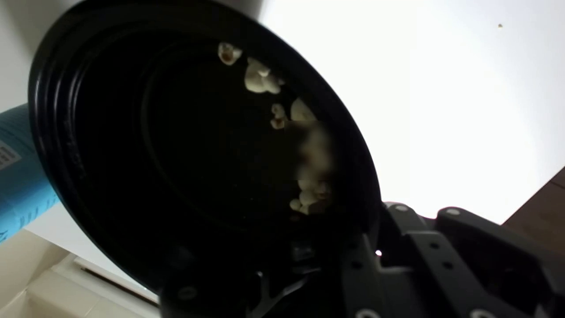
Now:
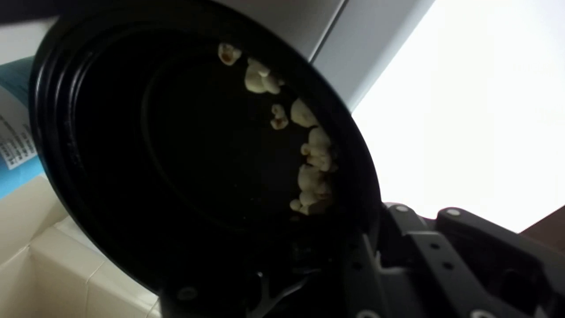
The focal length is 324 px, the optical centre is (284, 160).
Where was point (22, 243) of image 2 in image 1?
[20, 287]
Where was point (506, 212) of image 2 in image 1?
[476, 209]
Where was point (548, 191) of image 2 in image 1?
[511, 183]
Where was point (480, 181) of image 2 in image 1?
[443, 180]
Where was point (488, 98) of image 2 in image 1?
[429, 97]
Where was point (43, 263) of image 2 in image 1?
[42, 306]
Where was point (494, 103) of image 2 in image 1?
[436, 101]
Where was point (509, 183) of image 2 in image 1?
[470, 178]
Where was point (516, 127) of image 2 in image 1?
[463, 122]
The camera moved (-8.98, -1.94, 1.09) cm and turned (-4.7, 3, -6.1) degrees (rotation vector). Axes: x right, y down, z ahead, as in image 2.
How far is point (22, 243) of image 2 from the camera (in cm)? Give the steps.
In image 1: (20, 287)
Lens distortion: small
Without the rotation = (20, 287) rotated by (4.7, -3, 6.1) degrees = (-13, 232)
Disparity in x = -13 - 22 = -35 px
Pixels from centre = -13 - 284 = -297 px
Depth = (focal length * move right - pixels from centre * move ahead) / disparity = (324 * (-8.98) - (-297) * 1.09) / (-35) = (-2909.52 - (-323.73)) / (-35) = -2585.79 / (-35) = 73.9 cm
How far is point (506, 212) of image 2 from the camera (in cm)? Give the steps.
In image 1: (476, 209)
Lens distortion: small
Without the rotation = (476, 209) rotated by (4.7, -3, 6.1) degrees = (447, 200)
Disparity in x = 447 - 506 = -59 px
Pixels from centre = 447 - 284 = 163 px
Depth = (focal length * move right - pixels from centre * move ahead) / disparity = (324 * (-8.98) - 163 * 1.09) / (-59) = (-2909.52 - 177.67) / (-59) = -3087.19 / (-59) = 52.3 cm
